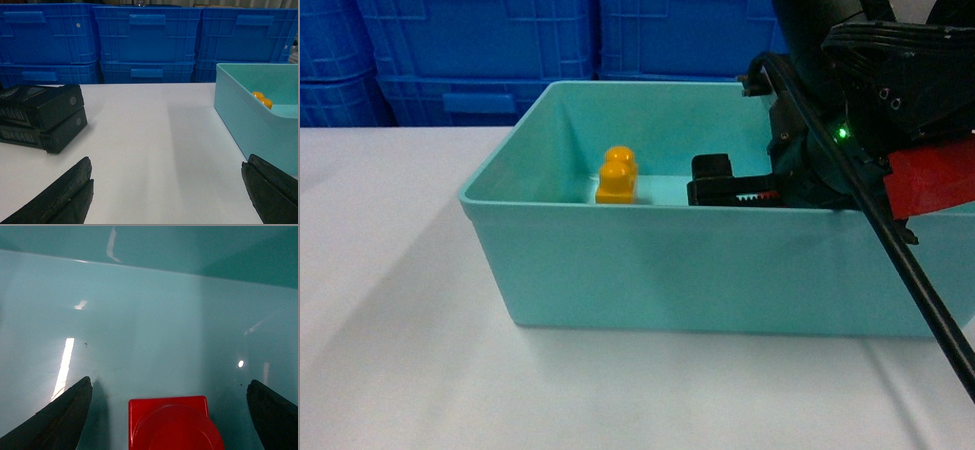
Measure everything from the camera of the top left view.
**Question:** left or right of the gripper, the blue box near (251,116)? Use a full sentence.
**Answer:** To bring the tool in line with the blue box near (251,116), nudge it right.

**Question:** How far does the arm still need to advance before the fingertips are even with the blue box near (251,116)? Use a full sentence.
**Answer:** Looking down the gripper's axis, the fingertips are behind the blue box near (251,116) by 15.2 cm.

